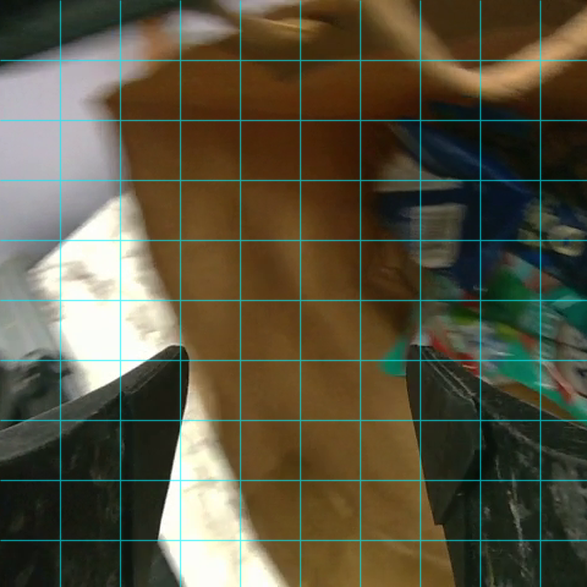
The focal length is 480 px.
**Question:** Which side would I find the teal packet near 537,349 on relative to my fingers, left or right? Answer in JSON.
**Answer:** {"value": "right"}

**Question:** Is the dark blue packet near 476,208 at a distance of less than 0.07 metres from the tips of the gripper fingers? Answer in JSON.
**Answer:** {"value": false}

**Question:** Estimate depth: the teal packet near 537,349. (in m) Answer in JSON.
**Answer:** {"value_m": 0.291}

